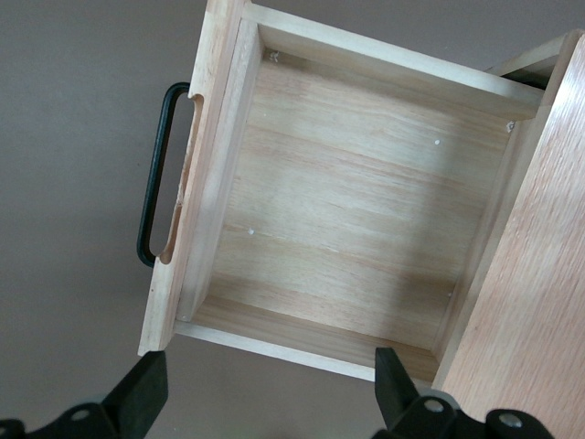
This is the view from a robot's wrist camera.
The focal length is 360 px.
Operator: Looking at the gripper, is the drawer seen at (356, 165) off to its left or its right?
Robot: For alignment with the drawer seen at (356, 165), the direction of travel is right.
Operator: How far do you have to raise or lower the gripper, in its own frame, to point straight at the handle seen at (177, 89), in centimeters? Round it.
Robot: The TCP, moving up or down in the tool frame to center on the handle seen at (177, 89), needs to go 14 centimeters up.
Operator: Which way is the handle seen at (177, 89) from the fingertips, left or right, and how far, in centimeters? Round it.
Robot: I need to move sideways to line up with the handle seen at (177, 89), and the move is 9 centimeters left.
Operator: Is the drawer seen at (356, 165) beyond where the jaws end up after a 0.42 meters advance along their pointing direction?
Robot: nope
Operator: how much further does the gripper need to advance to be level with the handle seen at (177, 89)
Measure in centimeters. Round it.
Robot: The axial distance from the jaws to the handle seen at (177, 89) is 16 centimeters.
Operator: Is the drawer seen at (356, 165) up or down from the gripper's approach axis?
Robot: For pointing at the drawer seen at (356, 165), the required vertical shift in the end effector's frame is up.
